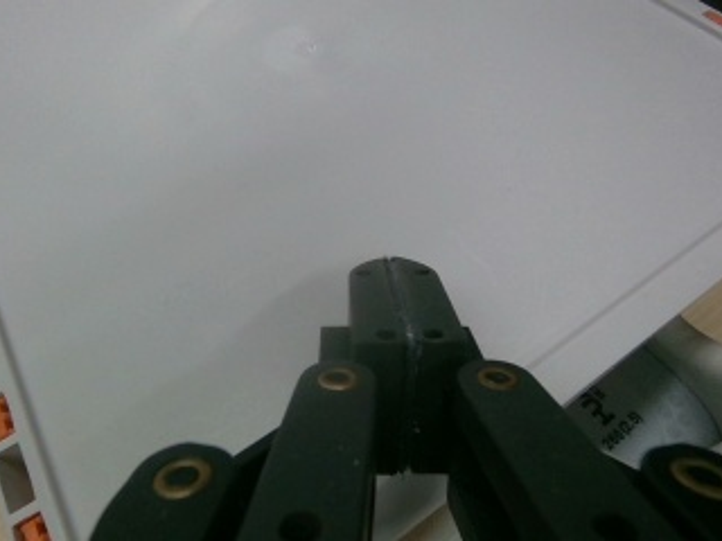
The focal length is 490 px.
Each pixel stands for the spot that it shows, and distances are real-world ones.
Prompt: how far away is point <181, 476> from point <576, 122>
Response: 14.2 cm or so.

Prompt: How far does point <533, 260> lie from the point of view of this shot?
Response: Maybe 12.4 cm.

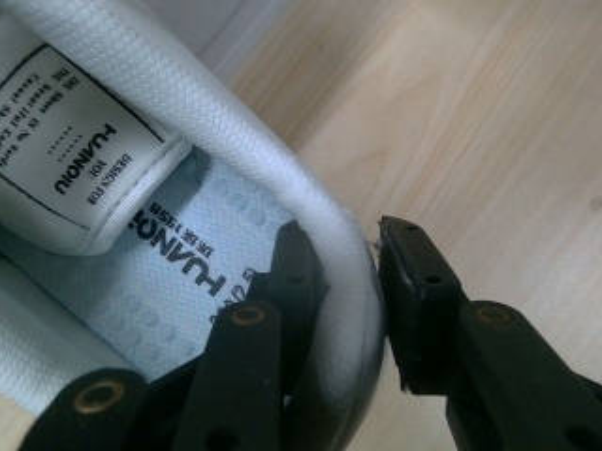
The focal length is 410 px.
Prompt: how far away is point <382, 388> from point <243, 64>
Response: 15.2 cm or so.

Prompt: How far does point <450, 179> lie from the point of view of this shot?
Response: Maybe 17.4 cm.

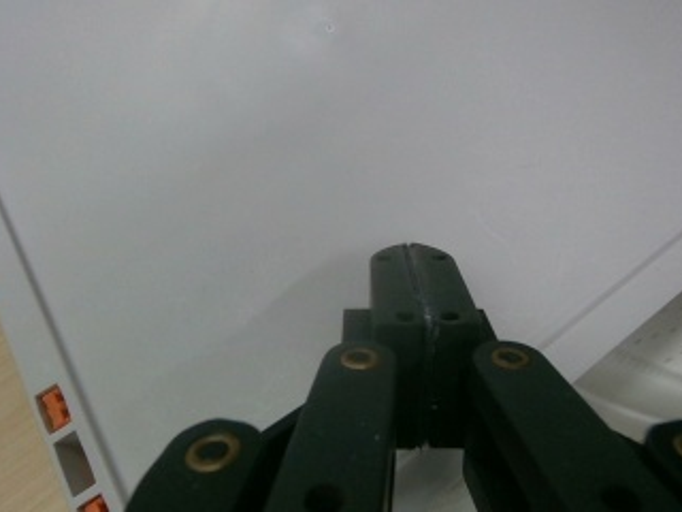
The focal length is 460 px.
Prompt: how far away is point <625, 82> from point <246, 165>
Response: 12.0 cm or so.

Prompt: How far does point <476, 295> lie from the point of view of this shot?
Response: Maybe 11.5 cm.

